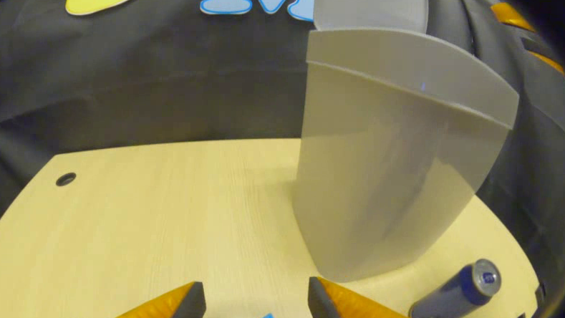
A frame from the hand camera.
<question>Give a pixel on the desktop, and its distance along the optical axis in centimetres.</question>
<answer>column 139, row 215, 28.8 cm</answer>
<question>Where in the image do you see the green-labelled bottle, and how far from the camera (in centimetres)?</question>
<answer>No green-labelled bottle in view, so I can't say.</answer>
